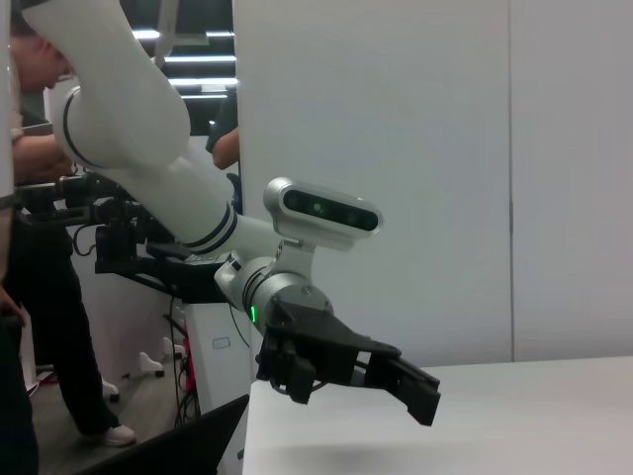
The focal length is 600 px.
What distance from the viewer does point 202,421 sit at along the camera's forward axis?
718 mm

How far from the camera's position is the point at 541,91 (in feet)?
2.99

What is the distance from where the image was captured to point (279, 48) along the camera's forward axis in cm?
86.8

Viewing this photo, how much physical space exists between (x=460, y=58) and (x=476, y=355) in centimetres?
45.7

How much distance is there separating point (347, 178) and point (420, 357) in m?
0.30

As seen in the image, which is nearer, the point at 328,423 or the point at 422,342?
the point at 328,423

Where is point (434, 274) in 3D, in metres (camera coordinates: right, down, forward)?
(0.176, 0.054, 0.935)

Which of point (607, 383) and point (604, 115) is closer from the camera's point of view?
point (607, 383)

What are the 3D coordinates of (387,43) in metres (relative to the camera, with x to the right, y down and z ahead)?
(0.096, -0.290, 0.885)

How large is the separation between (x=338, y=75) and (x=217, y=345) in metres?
1.21

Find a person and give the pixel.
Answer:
(30,297)

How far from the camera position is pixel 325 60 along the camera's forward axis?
2.879ft

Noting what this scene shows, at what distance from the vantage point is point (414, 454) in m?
0.57

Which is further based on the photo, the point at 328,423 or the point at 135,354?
the point at 135,354

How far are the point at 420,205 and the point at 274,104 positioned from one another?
0.880 feet

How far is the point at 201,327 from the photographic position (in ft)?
6.23

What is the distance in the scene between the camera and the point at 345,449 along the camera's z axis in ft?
1.95

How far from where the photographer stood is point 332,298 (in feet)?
3.03
